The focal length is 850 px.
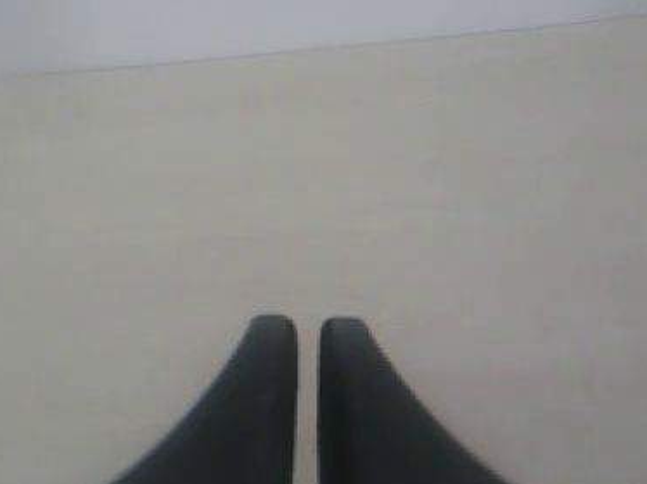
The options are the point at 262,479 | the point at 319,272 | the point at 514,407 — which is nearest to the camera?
the point at 262,479

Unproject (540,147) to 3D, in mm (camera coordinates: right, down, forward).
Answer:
(126, -55, 492)

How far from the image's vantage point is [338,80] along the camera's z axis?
0.591 metres

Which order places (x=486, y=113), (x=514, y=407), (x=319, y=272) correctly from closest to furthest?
(x=514, y=407) → (x=319, y=272) → (x=486, y=113)

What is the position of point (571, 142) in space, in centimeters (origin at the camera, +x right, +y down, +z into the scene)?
(14.4, -5.8, 49.4)

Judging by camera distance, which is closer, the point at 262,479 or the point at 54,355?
the point at 262,479

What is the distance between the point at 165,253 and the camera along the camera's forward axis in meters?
0.446

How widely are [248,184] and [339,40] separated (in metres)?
0.183

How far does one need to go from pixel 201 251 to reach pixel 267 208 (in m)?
0.048

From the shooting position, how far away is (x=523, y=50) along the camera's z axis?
600mm

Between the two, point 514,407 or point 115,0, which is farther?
point 115,0

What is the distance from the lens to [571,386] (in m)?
0.347

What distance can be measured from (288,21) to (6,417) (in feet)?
1.168

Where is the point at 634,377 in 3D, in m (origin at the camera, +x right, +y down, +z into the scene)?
(0.124, 0.054, 0.348)

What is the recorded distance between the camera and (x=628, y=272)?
0.398 m

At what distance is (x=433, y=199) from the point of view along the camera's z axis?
461 mm

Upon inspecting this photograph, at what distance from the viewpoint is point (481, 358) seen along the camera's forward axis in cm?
36.4

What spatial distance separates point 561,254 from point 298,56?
292 mm

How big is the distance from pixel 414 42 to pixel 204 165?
207 millimetres

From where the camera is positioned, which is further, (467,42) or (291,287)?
(467,42)

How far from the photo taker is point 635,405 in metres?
0.337

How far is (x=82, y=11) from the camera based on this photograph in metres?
0.601
